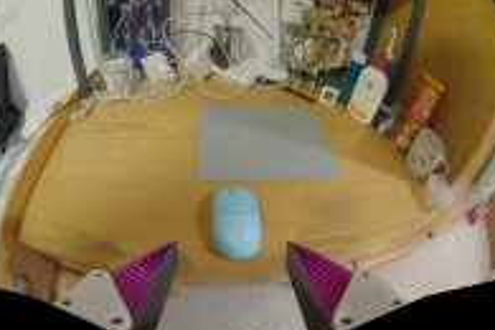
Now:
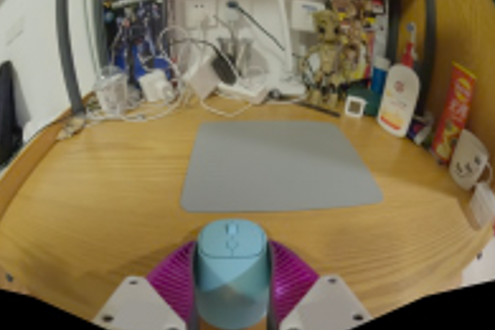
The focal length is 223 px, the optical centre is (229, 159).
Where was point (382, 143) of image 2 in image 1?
[348, 129]
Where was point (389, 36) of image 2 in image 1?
[370, 33]
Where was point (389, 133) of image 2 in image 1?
[356, 120]
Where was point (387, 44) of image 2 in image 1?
[367, 40]
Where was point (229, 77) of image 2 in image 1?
[224, 63]
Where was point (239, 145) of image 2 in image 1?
[235, 128]
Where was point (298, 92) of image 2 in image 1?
[281, 77]
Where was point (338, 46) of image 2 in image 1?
[321, 40]
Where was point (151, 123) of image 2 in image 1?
[157, 104]
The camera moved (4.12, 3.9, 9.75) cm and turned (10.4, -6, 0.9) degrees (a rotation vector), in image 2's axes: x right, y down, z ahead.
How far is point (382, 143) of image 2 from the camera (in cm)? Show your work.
Match in image 1: (348, 129)
Lens distortion: too large to triangulate
Depth ≈ 34.8 cm
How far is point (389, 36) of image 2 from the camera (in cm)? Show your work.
Match in image 1: (370, 33)
Lens distortion: too large to triangulate
Depth ≈ 44.3 cm
